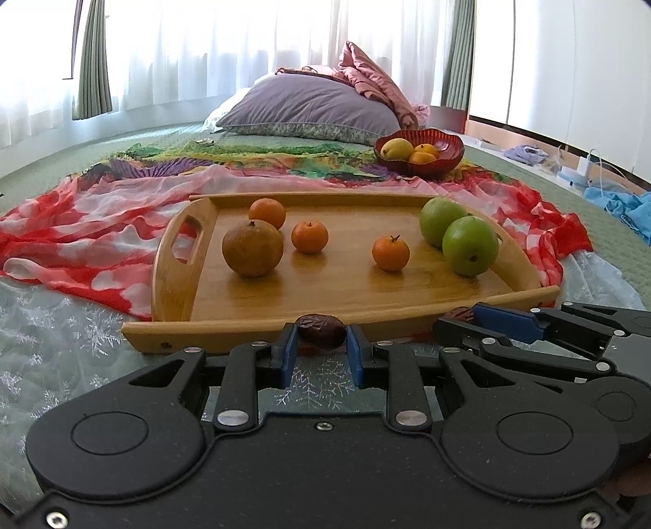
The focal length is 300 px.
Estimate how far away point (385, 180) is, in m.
0.57
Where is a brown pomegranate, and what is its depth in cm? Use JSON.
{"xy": [252, 249], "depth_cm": 23.9}
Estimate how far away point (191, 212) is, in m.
0.31
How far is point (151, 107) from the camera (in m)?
1.41
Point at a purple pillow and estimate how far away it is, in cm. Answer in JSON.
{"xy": [309, 108], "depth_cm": 96.8}
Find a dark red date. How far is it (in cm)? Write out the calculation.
Position in the image: (320, 331)
Endpoints: (318, 347), (322, 314)
Apparent size = √((322 - 318)² + (347 - 314)²) = 33 px
Physical size ≈ 1.7 cm
Distance = focal length · physical size / apparent size = 300 · 1.7 / 33 = 15.5 cm
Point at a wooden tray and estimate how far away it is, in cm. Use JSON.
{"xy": [326, 293], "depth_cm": 25.0}
